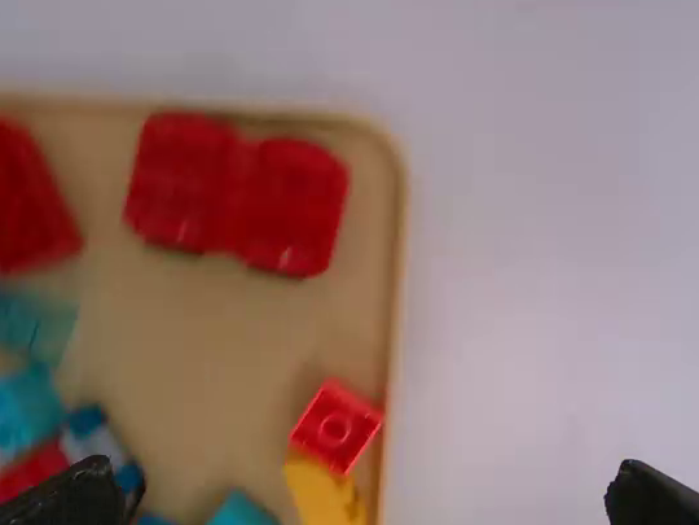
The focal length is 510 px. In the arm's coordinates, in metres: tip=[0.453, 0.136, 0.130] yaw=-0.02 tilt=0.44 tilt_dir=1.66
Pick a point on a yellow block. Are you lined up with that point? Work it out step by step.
Yellow block: pixel (322, 523)
Where the gripper would land: (377, 368)
Gap right in the image ≈ -0.024 m
Gap up in the image ≈ -0.064 m
Image right, in the arm's axes = (cos(yaw), sin(yaw)) = (cos(-0.02), sin(-0.02)) = (1.000, -0.020)
Image up, in the arm's axes = (-sin(yaw), cos(yaw)) = (0.020, 1.000)
Move = gap right × image right + gap up × image up = -0.024 × (1.000, -0.020) + (-0.064) × (0.020, 1.000) = (-0.025, -0.064) m
New position = tip + move = (0.453, 0.136) + (-0.025, -0.064) = (0.428, 0.072) m
Length of the move = √((-0.025)² + (-0.064)²) = 0.069 m
Lined up (within 0.02 m)? 0.069 ≥ 0.02, so no
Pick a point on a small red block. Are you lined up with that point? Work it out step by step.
Small red block: pixel (337, 427)
Where the gripper would land: (377, 368)
Gap right in the image ≈ -0.019 m
Gap up in the image ≈ -0.024 m
Image right, in the arm's axes = (cos(yaw), sin(yaw)) = (cos(-0.02), sin(-0.02)) = (1.000, -0.020)
Image up, in the arm's axes = (-sin(yaw), cos(yaw)) = (0.020, 1.000)
Move = gap right × image right + gap up × image up = -0.019 × (1.000, -0.020) + (-0.024) × (0.020, 1.000) = (-0.019, -0.024) m
New position = tip + move = (0.453, 0.136) + (-0.019, -0.024) = (0.434, 0.112) m
Length of the move = √((-0.019)² + (-0.024)²) = 0.031 m
Lined up (within 0.02 m)? 0.031 ≥ 0.02, so no
